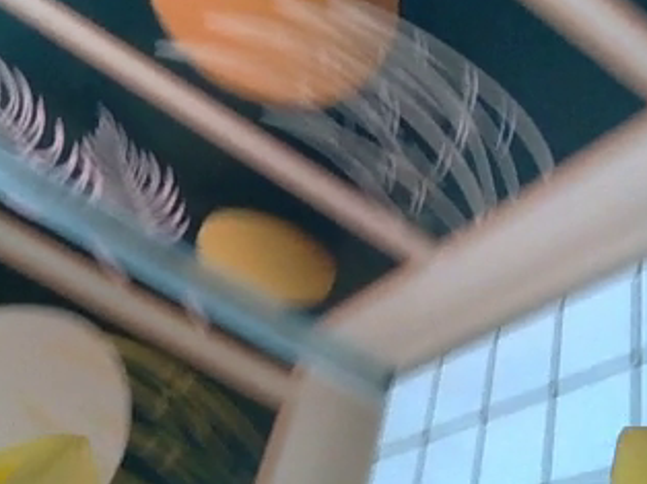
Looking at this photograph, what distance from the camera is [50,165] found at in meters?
0.964

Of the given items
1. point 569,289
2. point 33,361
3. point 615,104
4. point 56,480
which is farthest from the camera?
point 33,361

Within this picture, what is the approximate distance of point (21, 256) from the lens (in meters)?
0.953

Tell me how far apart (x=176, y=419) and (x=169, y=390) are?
0.035m

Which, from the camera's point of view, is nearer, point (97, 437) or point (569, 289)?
point (569, 289)

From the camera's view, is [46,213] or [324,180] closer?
[324,180]

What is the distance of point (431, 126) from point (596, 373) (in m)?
0.270

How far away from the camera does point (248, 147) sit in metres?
0.846

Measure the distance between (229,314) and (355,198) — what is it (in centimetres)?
28.3

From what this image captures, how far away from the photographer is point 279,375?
1072 millimetres

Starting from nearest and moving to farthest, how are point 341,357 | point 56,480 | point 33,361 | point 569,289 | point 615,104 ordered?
point 56,480, point 615,104, point 569,289, point 33,361, point 341,357

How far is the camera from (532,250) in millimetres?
848

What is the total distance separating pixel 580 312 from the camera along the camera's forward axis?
807 millimetres

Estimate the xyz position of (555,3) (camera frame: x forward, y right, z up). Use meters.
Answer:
(0.613, 0.179, 0.185)

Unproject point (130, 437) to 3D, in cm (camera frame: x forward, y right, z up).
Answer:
(94.1, -21.7, -21.9)

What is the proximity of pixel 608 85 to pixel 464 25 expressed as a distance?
13.0 centimetres

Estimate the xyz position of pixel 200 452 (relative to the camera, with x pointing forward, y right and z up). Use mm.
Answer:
(977, -143, -244)

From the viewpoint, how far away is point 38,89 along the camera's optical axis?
2.822 feet

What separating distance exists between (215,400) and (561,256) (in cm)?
45.1

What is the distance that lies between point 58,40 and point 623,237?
1.919ft

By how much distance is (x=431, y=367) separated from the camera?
1.003 m

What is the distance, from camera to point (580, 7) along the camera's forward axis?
2.001 feet

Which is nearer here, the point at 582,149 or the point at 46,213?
the point at 582,149
